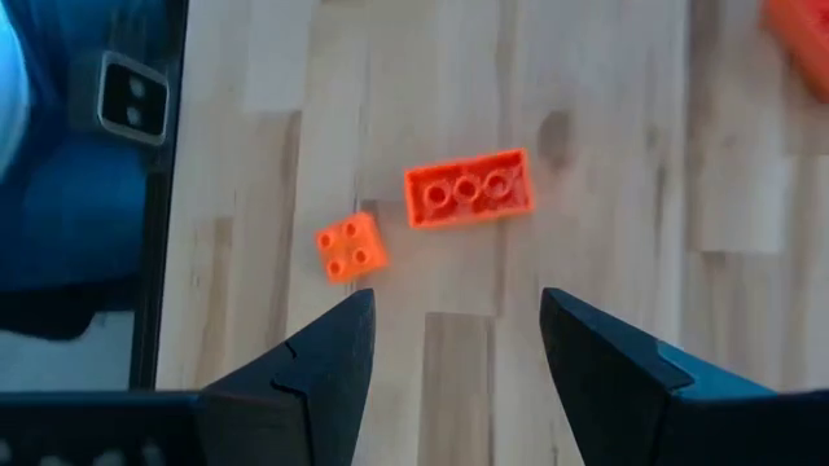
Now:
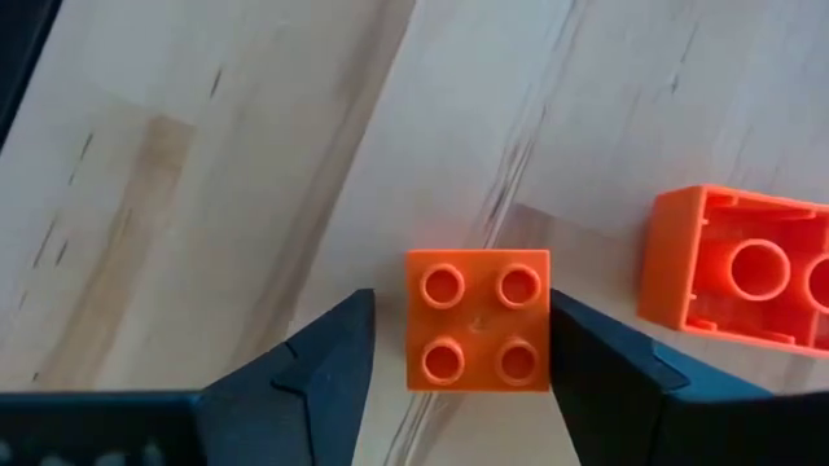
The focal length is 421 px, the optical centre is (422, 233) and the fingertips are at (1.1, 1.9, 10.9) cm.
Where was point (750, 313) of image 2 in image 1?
[441, 211]
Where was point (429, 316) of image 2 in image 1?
[326, 252]
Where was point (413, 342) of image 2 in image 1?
[324, 264]
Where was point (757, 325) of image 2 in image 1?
[441, 214]
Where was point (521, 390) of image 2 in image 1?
[366, 266]
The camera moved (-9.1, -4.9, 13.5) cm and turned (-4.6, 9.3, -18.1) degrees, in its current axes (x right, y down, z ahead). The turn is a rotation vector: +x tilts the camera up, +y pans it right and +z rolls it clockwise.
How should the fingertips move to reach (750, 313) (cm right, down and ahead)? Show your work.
Same point in image 1: (441, 211)
Lens distortion: small
With the camera's turn undone = (441, 211) rotated by (4.6, -9.3, 18.1) degrees = (385, 174)
Disparity in x = 385 - 750 = -365 px
Pixels from centre = 385 - 422 = -37 px
Depth = (focal length × move right - pixels from centre × move ahead) / disparity = (421 × (-9.1) - (-37) × 13.5) / (-365) = (-3831.1 - (-499.5)) / (-365) = -3331.6 / (-365) = 9.1 cm
Right of the camera = (x - centre x) × depth / focal length = (750 - 422) × 9.1 / 421 = 7.1 cm
Down from the camera = (y - centre y) × depth / focal length = (313 - 233) × 9.1 / 421 = 1.7 cm
Offset = (right, down, depth) - fingertips = (7.1, 1.7, 9.1) - (1.1, 1.9, 10.9) = (6.0, -0.2, -1.8) cm
Between the fingers? no
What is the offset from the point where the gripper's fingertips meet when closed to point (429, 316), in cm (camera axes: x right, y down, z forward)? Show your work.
Same point in image 1: (326, 252)
Lens distortion: small
With the camera's turn undone = (326, 252) rotated by (4.6, -9.3, 18.1) degrees = (256, 175)
Disparity in x = 256 - 429 = -173 px
Pixels from centre = 256 - 422 = -166 px
Depth = (focal length × move right - pixels from centre × move ahead) / disparity = (421 × (-9.1) - (-166) × 13.5) / (-173) = (-3831.1 - (-2241)) / (-173) = -1590.1 / (-173) = 9.2 cm
Right of the camera = (x - centre x) × depth / focal length = (429 - 422) × 9.2 / 421 = 0.2 cm
Down from the camera = (y - centre y) × depth / focal length = (316 - 233) × 9.2 / 421 = 1.8 cm
Offset = (right, down, depth) - fingertips = (0.2, 1.8, 9.2) - (1.1, 1.9, 10.9) = (-0.9, -0.1, -1.7) cm
Between the fingers? yes
